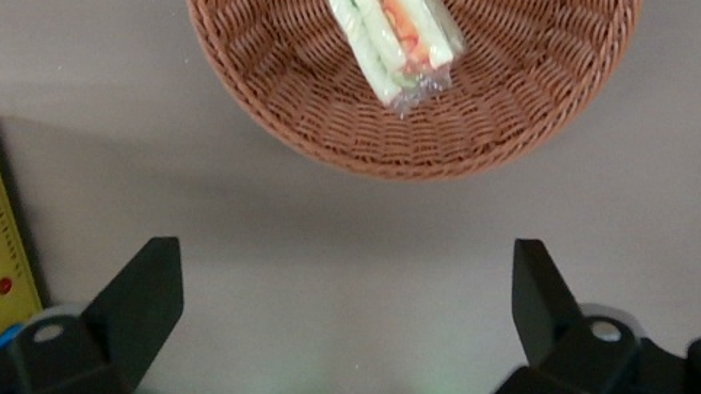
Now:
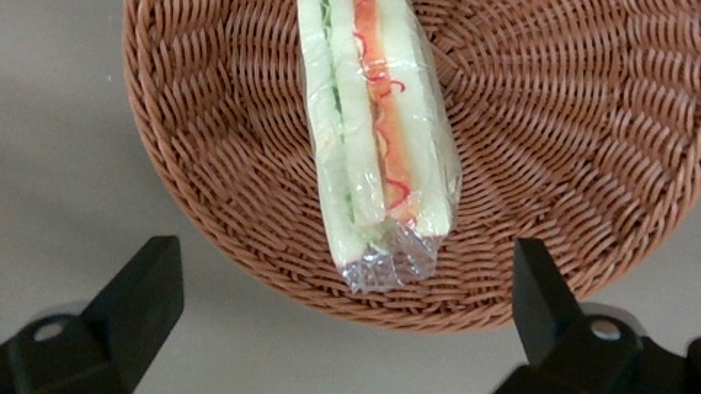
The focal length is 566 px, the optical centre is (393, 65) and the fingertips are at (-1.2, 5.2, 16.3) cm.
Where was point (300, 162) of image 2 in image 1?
[346, 76]
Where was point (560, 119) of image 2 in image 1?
out of view
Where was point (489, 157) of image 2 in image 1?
[485, 25]
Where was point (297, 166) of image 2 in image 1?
[345, 81]
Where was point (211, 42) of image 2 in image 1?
[252, 4]
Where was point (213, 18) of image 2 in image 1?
out of view
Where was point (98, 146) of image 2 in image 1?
[195, 116]
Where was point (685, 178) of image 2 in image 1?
out of view
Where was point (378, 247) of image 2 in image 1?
[409, 82]
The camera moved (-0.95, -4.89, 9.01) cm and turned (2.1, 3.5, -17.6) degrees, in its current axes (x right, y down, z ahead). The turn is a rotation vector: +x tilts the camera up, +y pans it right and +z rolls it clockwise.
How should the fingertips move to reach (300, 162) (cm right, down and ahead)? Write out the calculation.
Match in image 1: (346, 76)
Lens distortion: small
With the camera's turn undone = (346, 76) rotated by (-2.1, -3.5, 17.6) degrees = (307, 76)
Shift in y = 76 - 162 = -86 px
Pixels from centre = 76 - 65 = 11 px
Depth = (focal length * move down - pixels from centre * move ahead) / shift = (566 * (-4.89) - 11 * 9.01) / (-86) = (-2767.74 - 99.11) / (-86) = -2866.85 / (-86) = 33.3 cm
Right of the camera = (x - centre x) * depth / focal length = (300 - 393) * 33.3 / 566 = -5.5 cm
Down from the camera = (y - centre y) * depth / focal length = (162 - 65) * 33.3 / 566 = 5.7 cm
Offset = (right, down, depth) - fingertips = (-5.5, 5.7, 33.3) - (-1.2, 5.2, 16.3) = (-4.3, 0.5, 17.0) cm
Between the fingers? no
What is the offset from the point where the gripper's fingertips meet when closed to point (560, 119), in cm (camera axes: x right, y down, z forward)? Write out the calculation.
Match in image 1: out of view, so can't triangulate
Estimated depth ~ 31.0 cm
Right of the camera = (x - centre x) * depth / focal length = (560 - 393) * 31.0 / 566 = 9.1 cm
Down from the camera = (y - centre y) * depth / focal length = (119 - 65) * 31.0 / 566 = 3.0 cm
Offset = (right, down, depth) - fingertips = (9.1, 3.0, 31.0) - (-1.2, 5.2, 16.3) = (10.3, -2.2, 14.7) cm
Between the fingers? no
